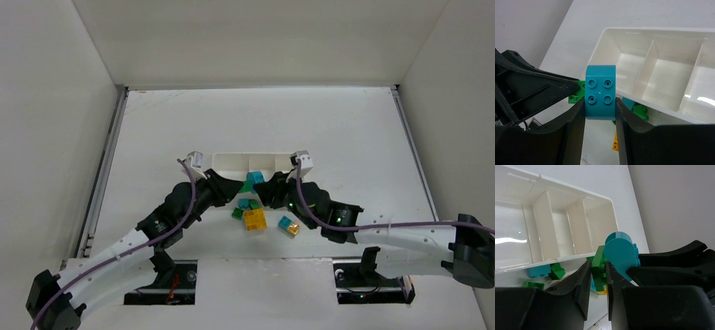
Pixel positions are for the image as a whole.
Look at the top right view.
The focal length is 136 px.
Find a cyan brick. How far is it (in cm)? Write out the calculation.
Pixel: (599, 86)
Opposite edges: (599, 120), (600, 65)
Size in pixels = sqrt((600 - 599)**2 + (120 - 65)**2) = 55 px
True size ~ 5.7 cm
Distance = focal length * true size / size in pixels = 136 * 5.7 / 55 = 14.1 cm
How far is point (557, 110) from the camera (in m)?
0.450
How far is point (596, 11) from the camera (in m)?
0.522
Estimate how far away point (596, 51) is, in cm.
32.1
